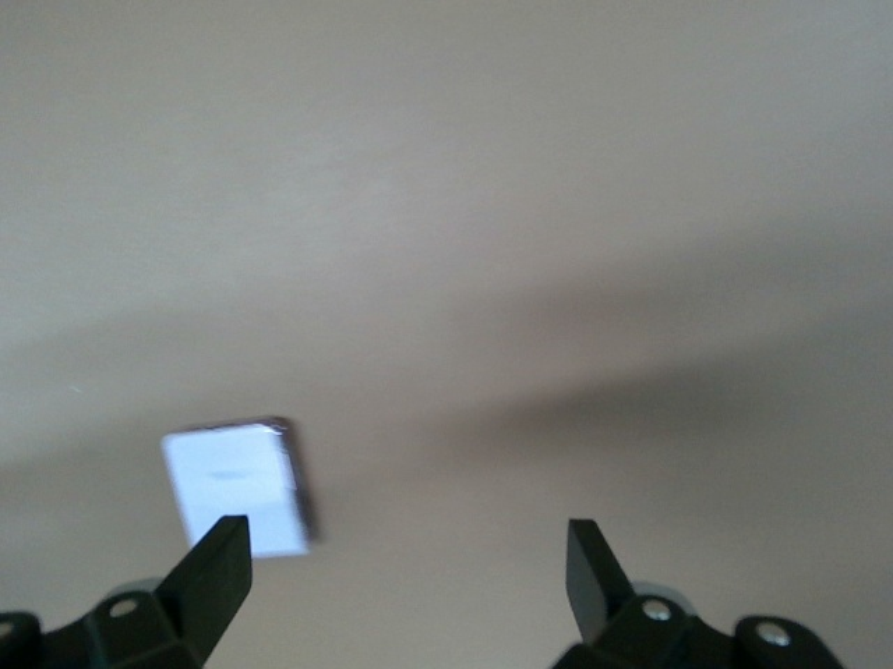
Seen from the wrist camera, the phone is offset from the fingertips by 12 cm to the left.
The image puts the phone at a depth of 33 cm.
